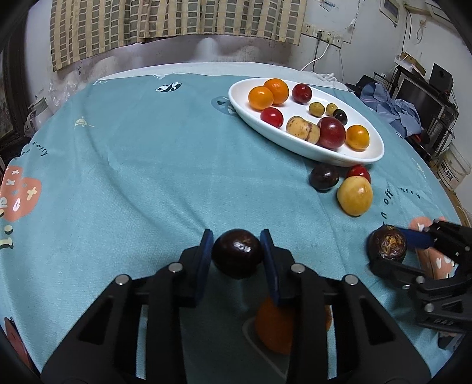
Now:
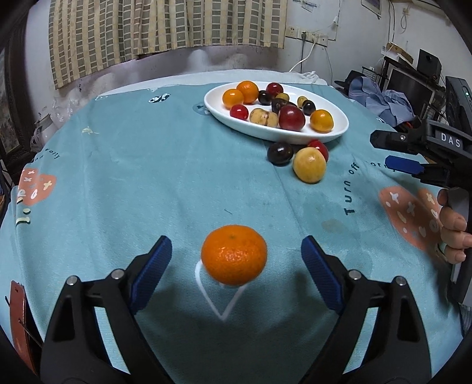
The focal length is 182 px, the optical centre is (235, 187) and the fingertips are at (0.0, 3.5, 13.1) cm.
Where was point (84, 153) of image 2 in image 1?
[77, 152]
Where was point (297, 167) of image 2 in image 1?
[345, 199]
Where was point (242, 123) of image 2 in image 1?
[279, 133]
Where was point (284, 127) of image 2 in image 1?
[324, 143]
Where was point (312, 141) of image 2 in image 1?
[357, 166]
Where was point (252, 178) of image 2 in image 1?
[298, 211]
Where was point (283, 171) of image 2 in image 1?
[327, 199]
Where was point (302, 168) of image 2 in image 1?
[351, 201]
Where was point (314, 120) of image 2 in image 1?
[350, 136]
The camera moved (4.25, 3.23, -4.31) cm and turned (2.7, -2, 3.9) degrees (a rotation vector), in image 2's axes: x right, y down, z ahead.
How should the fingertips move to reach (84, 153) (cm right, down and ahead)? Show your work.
Match in image 1: (77, 152)
Lens distortion: too large to triangulate
Depth ≈ 20.0 cm
Right of the camera ≈ -23.0 cm
Down from the camera ≈ -5.2 cm
Offset = (right, down, depth) - fingertips = (-23.0, -5.2, 20.0) - (0.0, 3.5, 13.1) = (-23.0, -8.7, 6.9) cm
Between the fingers? no
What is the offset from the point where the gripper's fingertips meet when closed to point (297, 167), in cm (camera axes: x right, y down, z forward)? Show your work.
Match in image 1: (345, 199)
Lens distortion: too large to triangulate
Depth ≈ 18.7 cm
Right of the camera ≈ 6.7 cm
Down from the camera ≈ -2.1 cm
Offset = (right, down, depth) - fingertips = (6.7, -2.1, 18.7) - (0.0, 3.5, 13.1) = (6.7, -5.6, 5.6) cm
Between the fingers? no
